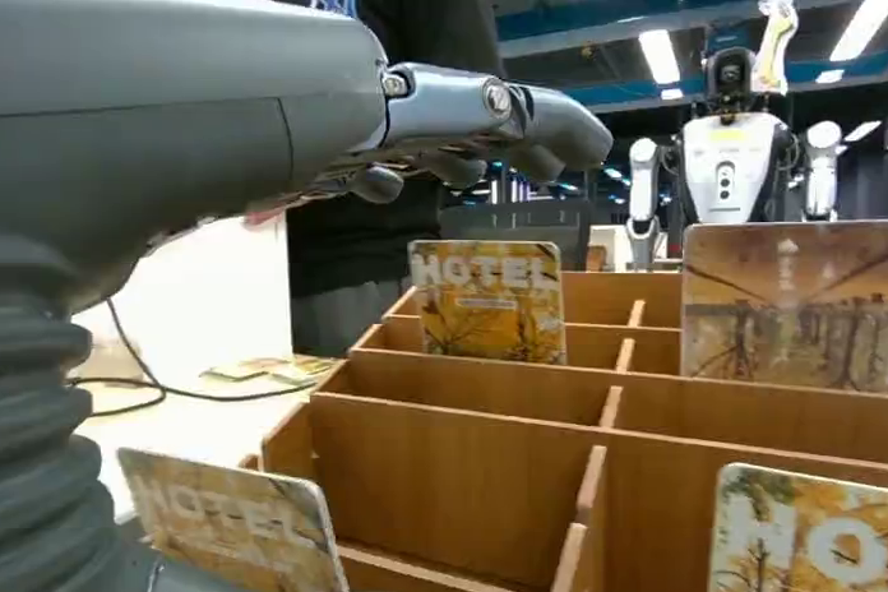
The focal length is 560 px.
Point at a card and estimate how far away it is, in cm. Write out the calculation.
Position in the image: (486, 317)
Edges: (415, 303), (563, 303)
Apparent span = 563 - 415 = 148 px
Real span ≈ 5.1 cm
Distance from the camera = focal length × real span / apparent span = 560 × 5.1 / 148 = 19.3 cm
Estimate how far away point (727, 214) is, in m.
1.844
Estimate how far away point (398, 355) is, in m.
0.190
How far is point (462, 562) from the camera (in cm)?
16.5
